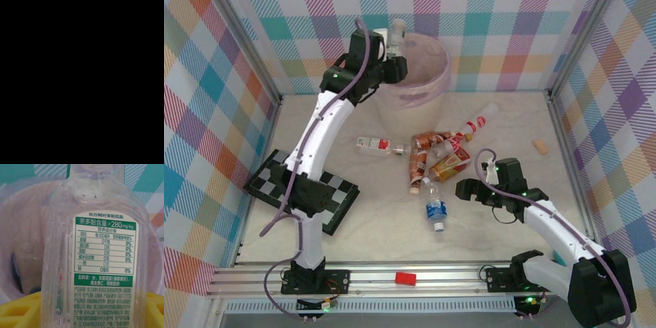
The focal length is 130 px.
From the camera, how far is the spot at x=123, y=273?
Approximately 6.3 cm
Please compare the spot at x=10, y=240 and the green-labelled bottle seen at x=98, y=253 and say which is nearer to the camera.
The green-labelled bottle seen at x=98, y=253
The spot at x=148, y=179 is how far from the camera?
Approximately 36.1 cm
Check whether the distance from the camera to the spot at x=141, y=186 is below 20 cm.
Nope
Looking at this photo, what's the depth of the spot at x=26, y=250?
Approximately 25.9 cm
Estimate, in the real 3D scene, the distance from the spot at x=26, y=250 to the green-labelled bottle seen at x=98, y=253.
Approximately 22.6 cm
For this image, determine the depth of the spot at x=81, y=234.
Approximately 6.3 cm
